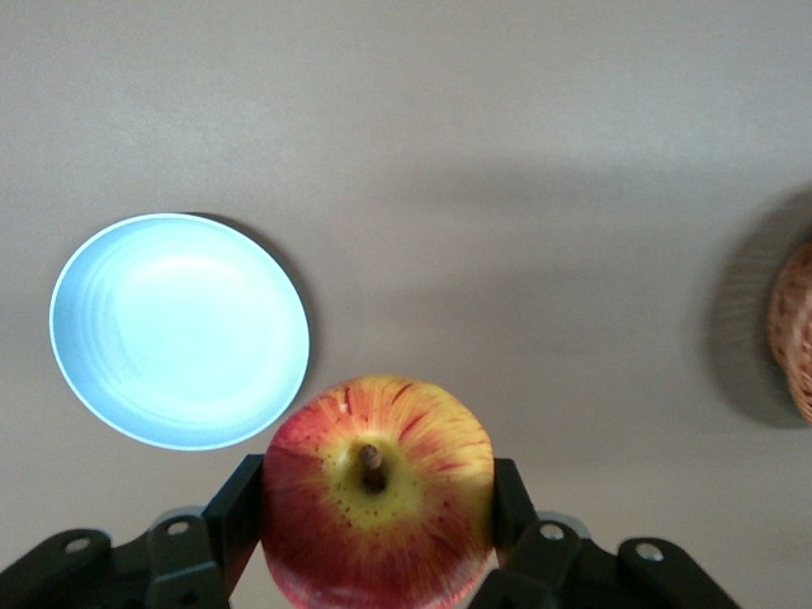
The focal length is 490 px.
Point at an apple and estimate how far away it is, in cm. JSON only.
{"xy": [378, 470], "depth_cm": 12.9}
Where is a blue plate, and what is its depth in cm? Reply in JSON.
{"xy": [182, 339], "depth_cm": 40.9}
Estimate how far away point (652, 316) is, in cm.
44.5
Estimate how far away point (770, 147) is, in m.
0.410
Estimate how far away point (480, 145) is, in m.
0.390
